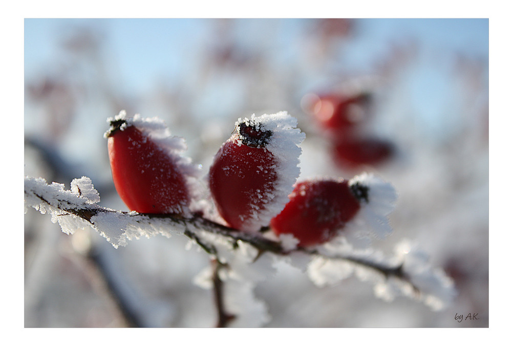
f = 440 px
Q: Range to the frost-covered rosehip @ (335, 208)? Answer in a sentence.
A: Seen from the camera, the frost-covered rosehip @ (335, 208) lies at a depth of 3.3 inches.
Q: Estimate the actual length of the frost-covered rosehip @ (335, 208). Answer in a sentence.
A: From one end to the other, the frost-covered rosehip @ (335, 208) is roughly 1.0 inches.
